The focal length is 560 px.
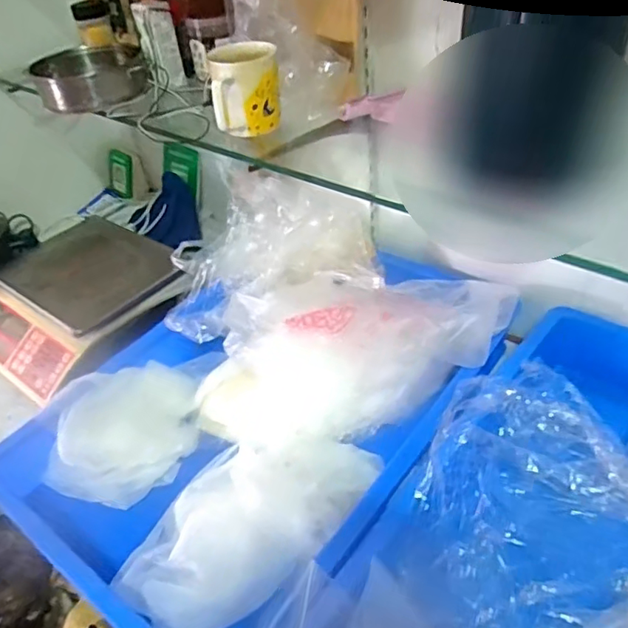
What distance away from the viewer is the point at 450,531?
542mm

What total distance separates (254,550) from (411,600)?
6.24 inches

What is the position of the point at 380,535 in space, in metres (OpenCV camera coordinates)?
(0.065, 0.214, 0.542)

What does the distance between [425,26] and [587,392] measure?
0.489m

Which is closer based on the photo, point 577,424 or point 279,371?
point 577,424

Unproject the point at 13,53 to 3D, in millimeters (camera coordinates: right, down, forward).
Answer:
(-623, -540, 1163)

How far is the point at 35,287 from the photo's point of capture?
0.879 meters

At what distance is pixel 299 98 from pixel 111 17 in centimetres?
43.8

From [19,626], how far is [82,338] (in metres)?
0.771

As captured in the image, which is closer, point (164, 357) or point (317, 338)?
point (317, 338)

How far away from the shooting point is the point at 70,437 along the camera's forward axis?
68.2 cm

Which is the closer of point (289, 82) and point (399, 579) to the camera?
point (399, 579)

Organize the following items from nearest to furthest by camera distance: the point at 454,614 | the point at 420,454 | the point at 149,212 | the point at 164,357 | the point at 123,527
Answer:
1. the point at 454,614
2. the point at 420,454
3. the point at 123,527
4. the point at 164,357
5. the point at 149,212

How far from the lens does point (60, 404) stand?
69.3 centimetres

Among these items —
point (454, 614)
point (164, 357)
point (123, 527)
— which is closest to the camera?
point (454, 614)

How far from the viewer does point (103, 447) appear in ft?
2.261

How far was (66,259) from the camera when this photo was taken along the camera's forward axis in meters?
0.912

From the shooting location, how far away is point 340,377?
0.673 m

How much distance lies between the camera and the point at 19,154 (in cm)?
124.2

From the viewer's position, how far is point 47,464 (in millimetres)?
667

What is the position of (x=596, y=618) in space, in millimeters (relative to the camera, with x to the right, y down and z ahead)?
(253, 272, 502)

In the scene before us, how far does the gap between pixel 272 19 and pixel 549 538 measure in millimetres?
666

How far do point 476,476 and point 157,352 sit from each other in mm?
466
